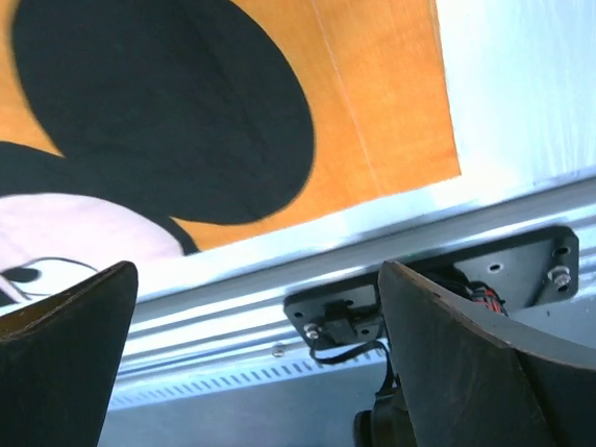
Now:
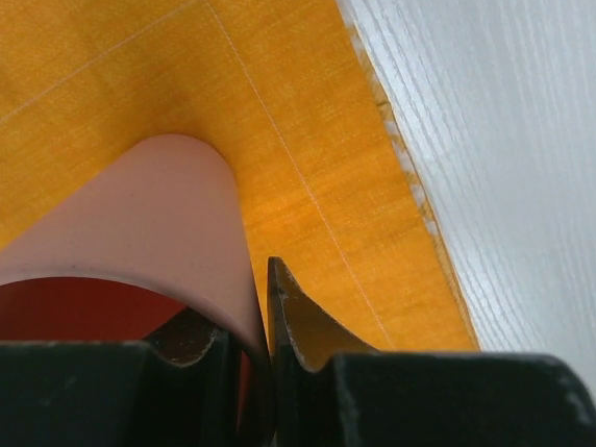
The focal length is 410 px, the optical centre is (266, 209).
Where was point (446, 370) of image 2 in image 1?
on the gripper
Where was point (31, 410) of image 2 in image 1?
on the gripper
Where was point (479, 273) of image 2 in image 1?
out of view
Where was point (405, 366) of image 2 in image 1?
on the gripper
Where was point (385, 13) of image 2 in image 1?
out of view
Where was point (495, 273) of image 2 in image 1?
out of view
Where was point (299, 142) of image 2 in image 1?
out of view
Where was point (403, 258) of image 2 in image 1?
out of view
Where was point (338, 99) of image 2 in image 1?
out of view
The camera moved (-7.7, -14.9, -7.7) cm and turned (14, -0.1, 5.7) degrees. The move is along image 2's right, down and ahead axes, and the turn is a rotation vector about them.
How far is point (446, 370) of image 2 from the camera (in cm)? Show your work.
In image 1: it moves with the camera, so can't triangulate
Depth: about 3.3 cm
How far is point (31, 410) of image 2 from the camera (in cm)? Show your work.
In image 1: it moves with the camera, so can't triangulate
Depth: about 3.0 cm
